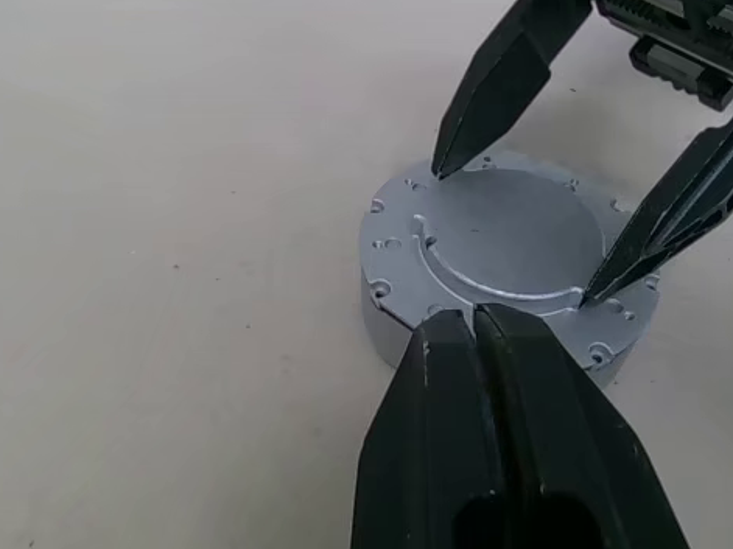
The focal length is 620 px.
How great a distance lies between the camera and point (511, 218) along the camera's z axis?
0.579 ft

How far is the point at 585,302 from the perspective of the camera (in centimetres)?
15.4

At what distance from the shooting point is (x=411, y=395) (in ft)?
0.235

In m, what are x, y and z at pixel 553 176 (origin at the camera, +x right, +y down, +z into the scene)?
(0.058, -0.031, 0.187)

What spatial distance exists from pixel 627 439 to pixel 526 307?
3.35 inches

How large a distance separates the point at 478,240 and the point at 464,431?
11.1 centimetres

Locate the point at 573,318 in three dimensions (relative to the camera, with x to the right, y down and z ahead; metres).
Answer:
(0.051, 0.011, 0.151)

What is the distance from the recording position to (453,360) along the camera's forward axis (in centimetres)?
7.5

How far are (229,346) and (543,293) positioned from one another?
0.310 ft

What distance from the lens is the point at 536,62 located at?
7.41 inches

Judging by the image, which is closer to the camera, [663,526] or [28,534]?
[663,526]

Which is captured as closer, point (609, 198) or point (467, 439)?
point (467, 439)

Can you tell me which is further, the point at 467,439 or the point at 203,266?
the point at 203,266

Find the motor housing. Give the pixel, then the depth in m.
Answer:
(386, 322), 0.161 m

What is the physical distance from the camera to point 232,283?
0.666 feet

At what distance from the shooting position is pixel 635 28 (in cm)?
17.8

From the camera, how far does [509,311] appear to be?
9.0cm
